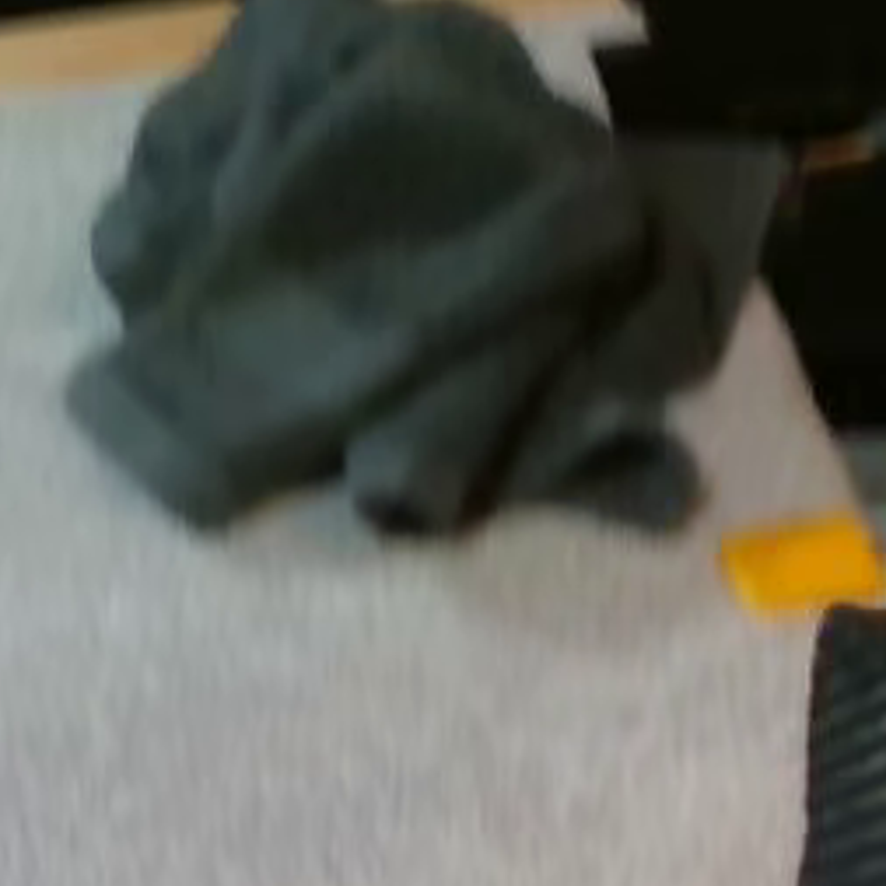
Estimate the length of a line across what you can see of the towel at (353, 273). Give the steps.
Actual span ≈ 17.0 cm
Endpoints: (123, 182), (667, 397)
Apparent span = sqrt((667 - 123)^2 + (397 - 182)^2) = 585 px
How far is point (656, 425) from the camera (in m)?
0.52
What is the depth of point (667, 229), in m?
0.57
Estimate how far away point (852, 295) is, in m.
1.11
